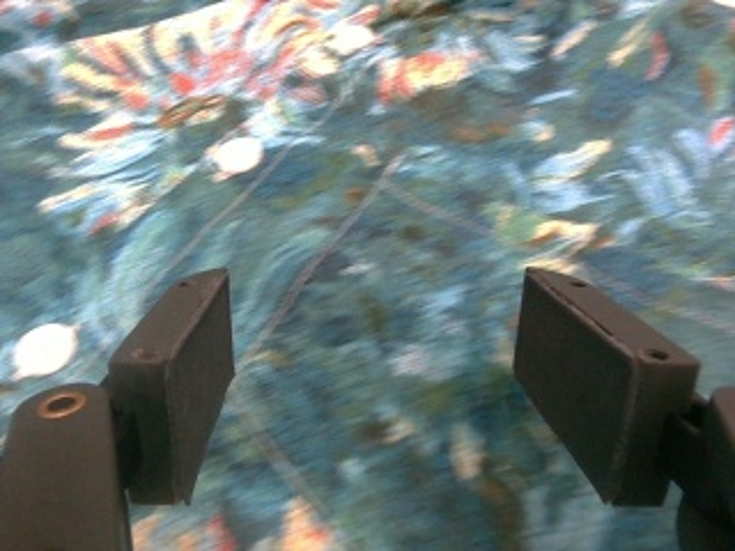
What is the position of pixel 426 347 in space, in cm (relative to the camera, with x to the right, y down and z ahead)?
(1.4, 1.8, 12.6)

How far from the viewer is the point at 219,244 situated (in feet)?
0.464

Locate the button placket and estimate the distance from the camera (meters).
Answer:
(306, 276), 0.136 meters

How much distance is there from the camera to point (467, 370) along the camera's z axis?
4.82 inches

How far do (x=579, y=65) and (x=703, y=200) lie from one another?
2.69 inches

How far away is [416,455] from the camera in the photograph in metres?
0.111

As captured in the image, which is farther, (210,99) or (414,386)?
(210,99)

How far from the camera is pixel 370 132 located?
0.167 m

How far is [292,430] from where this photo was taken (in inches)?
4.46

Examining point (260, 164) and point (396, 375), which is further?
point (260, 164)

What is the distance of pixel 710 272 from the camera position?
0.456 feet

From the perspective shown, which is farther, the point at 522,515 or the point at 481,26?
the point at 481,26

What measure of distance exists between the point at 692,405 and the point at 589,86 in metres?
0.142

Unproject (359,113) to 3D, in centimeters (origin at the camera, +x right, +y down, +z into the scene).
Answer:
(-0.3, -5.6, 17.2)

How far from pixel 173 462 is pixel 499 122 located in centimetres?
14.7

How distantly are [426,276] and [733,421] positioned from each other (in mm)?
81

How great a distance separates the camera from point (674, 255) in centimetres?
14.2

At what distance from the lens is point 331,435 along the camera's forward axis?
11.3 cm
